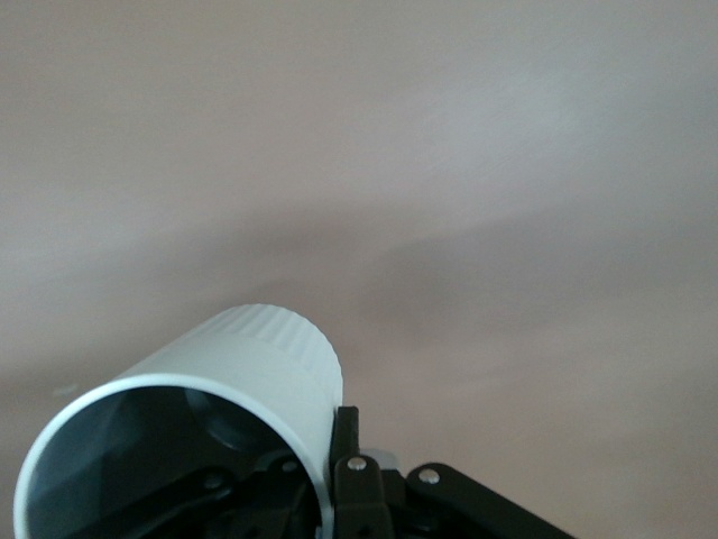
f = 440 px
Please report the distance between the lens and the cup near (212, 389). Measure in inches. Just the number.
4.4
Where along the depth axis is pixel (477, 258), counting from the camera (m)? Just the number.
0.302
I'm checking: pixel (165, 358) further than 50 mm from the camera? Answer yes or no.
yes
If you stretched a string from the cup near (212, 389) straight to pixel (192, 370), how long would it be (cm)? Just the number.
0.8
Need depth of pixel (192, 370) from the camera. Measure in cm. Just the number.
11.5
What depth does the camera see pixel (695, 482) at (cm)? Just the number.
32.6
